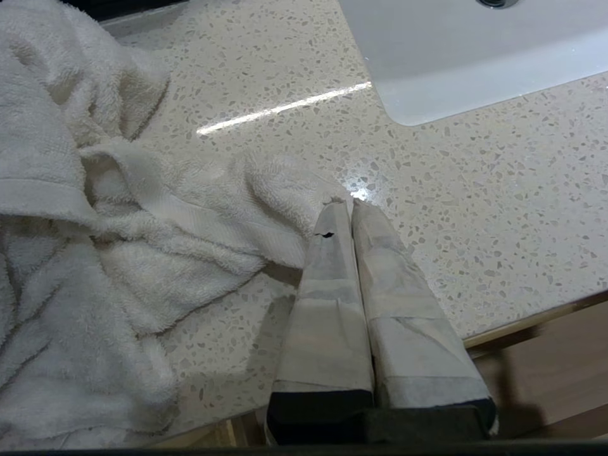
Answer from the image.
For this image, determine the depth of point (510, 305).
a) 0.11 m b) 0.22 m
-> b) 0.22 m
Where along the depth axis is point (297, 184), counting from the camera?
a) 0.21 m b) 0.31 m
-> a) 0.21 m
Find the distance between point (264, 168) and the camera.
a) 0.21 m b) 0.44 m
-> a) 0.21 m
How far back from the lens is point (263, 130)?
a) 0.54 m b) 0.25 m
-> b) 0.25 m
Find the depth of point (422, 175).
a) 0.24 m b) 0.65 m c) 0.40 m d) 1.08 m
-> a) 0.24 m
